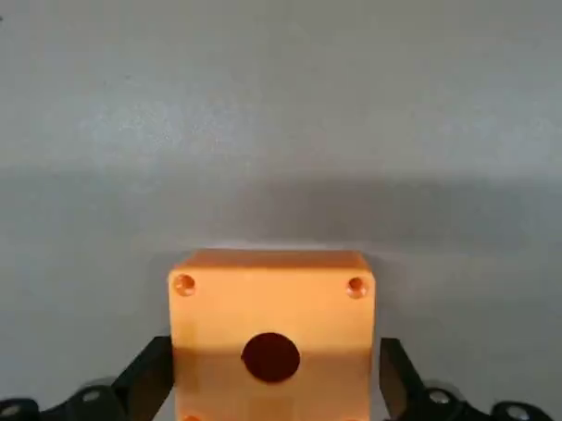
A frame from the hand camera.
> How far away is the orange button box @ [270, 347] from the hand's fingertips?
approx 2.0 centimeters
